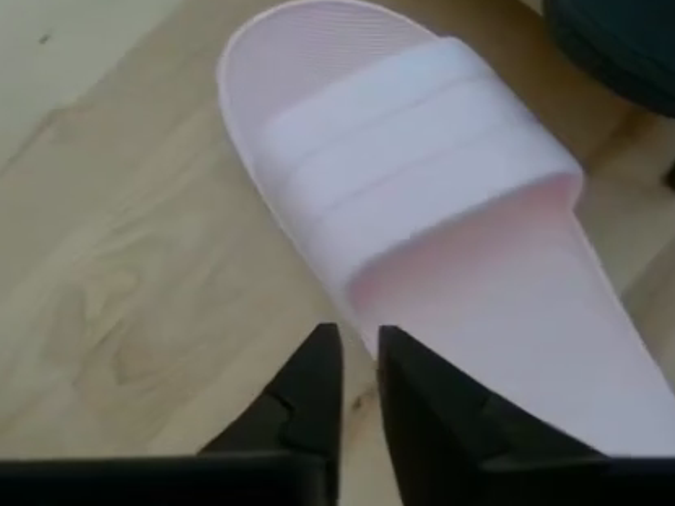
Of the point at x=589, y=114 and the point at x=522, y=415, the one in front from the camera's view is the point at x=522, y=415.
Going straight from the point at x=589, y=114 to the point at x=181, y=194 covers 18.3 cm.
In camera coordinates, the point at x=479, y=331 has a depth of 18.2 cm.
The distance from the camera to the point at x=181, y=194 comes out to 23.5 cm.
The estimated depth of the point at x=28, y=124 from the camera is 24.5 cm.
